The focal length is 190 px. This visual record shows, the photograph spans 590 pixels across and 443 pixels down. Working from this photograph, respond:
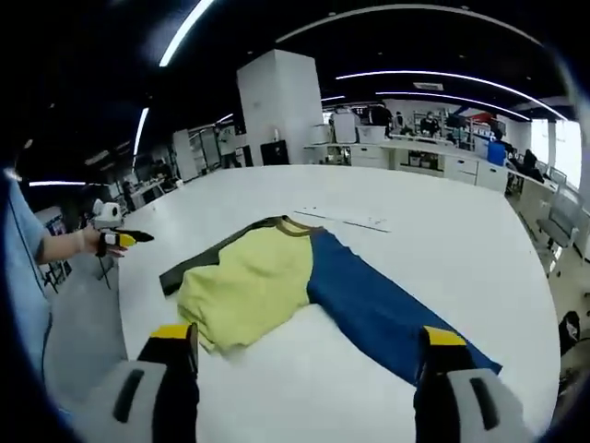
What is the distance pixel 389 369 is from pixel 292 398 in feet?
0.37

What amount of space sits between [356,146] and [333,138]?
448mm

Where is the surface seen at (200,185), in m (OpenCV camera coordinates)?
(-0.827, -0.413, 1.348)

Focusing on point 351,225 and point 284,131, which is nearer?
point 351,225

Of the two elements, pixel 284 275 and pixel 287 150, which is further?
pixel 287 150

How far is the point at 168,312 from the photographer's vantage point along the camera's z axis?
283 mm

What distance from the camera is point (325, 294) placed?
27.1cm

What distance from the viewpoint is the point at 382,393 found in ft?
0.48

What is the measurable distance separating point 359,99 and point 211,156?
16.935ft

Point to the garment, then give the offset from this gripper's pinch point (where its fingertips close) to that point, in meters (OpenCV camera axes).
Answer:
(277,277), offset (-0.060, 0.015, 0.204)

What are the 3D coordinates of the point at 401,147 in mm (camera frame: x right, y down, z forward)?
(1124, -1045, 1891)

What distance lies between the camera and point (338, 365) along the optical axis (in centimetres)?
18.9

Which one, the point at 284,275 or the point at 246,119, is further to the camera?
the point at 246,119

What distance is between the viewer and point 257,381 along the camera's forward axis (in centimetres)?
18.0

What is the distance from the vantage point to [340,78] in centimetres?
386.8

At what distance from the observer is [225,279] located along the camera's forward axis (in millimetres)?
298

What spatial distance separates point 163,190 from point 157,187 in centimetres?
20.5

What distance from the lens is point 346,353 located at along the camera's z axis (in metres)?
0.20
